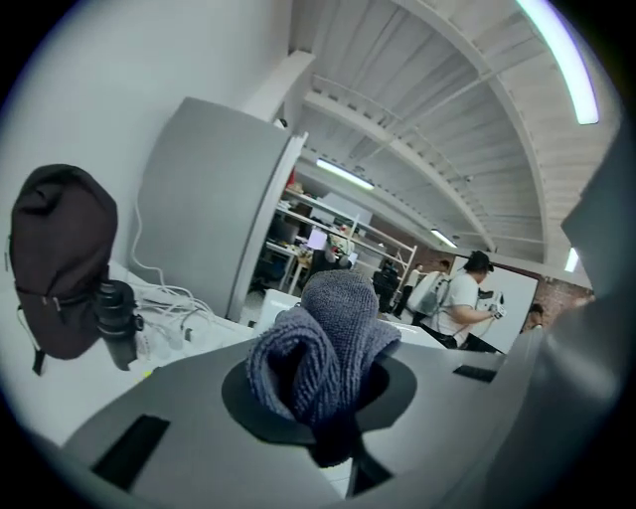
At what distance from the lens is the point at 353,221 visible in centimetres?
341.6

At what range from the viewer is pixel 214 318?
1.396 ft

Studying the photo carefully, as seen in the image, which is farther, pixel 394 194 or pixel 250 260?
pixel 394 194

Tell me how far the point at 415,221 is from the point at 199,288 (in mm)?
4944

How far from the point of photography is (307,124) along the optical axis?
2157 millimetres

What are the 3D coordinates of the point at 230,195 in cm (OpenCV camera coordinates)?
(-31.1, -20.4, 48.0)

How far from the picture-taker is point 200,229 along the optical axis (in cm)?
47.3

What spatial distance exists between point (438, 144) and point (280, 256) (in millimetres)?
3140

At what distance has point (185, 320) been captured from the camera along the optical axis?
336 millimetres

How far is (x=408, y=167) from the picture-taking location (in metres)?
2.257

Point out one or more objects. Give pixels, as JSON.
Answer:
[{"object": "dark blue-grey cloth", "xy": [325, 342]}]

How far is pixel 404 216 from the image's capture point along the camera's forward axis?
404.1 cm

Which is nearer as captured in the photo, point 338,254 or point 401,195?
point 338,254

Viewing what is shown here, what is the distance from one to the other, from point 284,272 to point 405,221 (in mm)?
3946

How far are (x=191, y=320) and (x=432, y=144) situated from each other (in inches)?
111.21

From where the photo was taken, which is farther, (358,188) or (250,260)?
(358,188)

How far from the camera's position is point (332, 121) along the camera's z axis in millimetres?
1918

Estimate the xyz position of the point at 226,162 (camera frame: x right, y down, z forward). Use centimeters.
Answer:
(-32.4, -32.1, 44.5)
